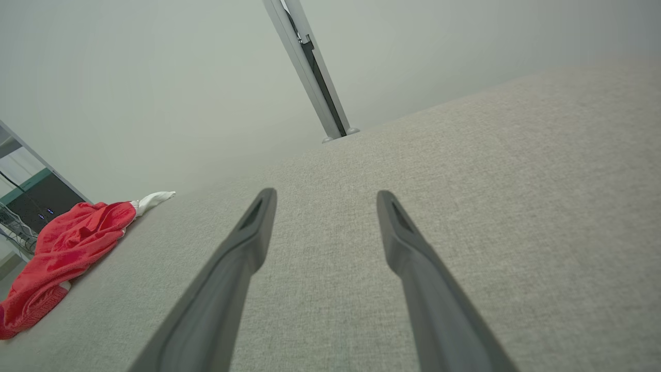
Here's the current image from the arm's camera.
Q: Can you tell if the spot at (532, 14) is more than 40 centimetres away from the camera?
(1) Yes (2) No
A: (1) Yes
Q: Is the spot at (468, 166) set back farther from the camera than the spot at (62, 159)?
(1) Yes (2) No
A: (2) No
Q: camera to the spot at (224, 295) longer than camera to the spot at (566, 253)?
(1) Yes (2) No
A: (2) No
Q: Which one is deeper in the image, the spot at (403, 251) or the spot at (182, 137)?
(1) the spot at (403, 251) (2) the spot at (182, 137)
A: (2) the spot at (182, 137)
Q: From the spot at (566, 253), how far is the spot at (182, 137)?
(1) 267.9 centimetres (2) 87.2 centimetres (3) 152.8 centimetres
A: (2) 87.2 centimetres
